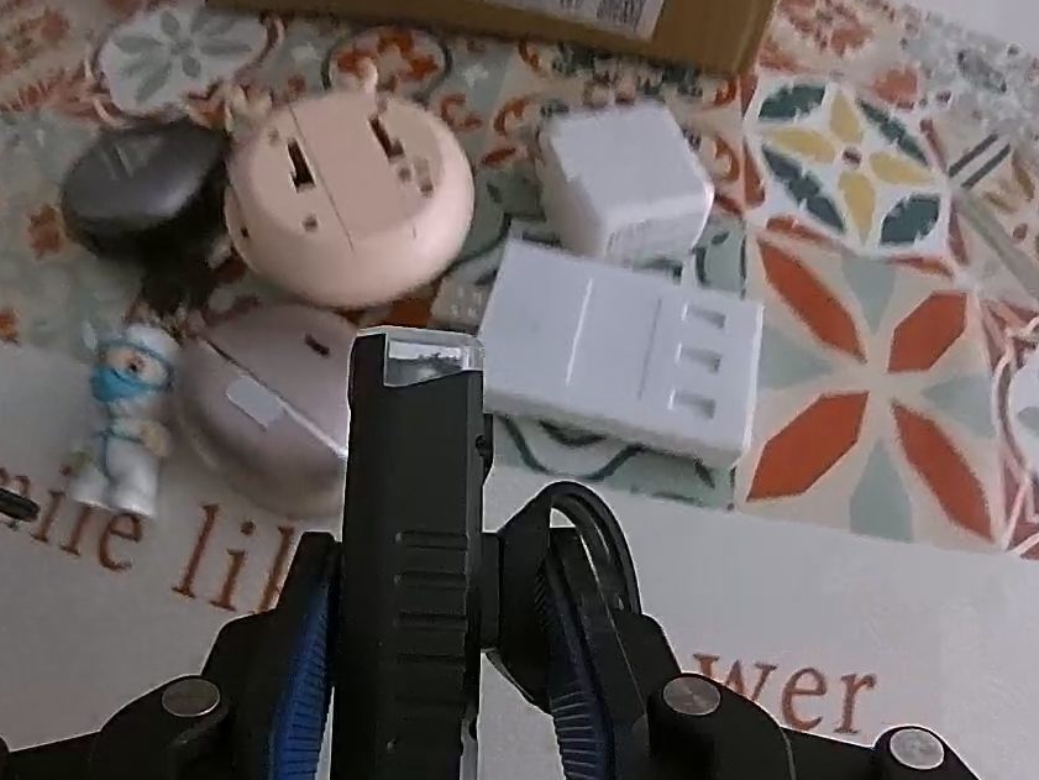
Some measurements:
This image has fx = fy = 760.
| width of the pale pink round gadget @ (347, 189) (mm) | 71 |
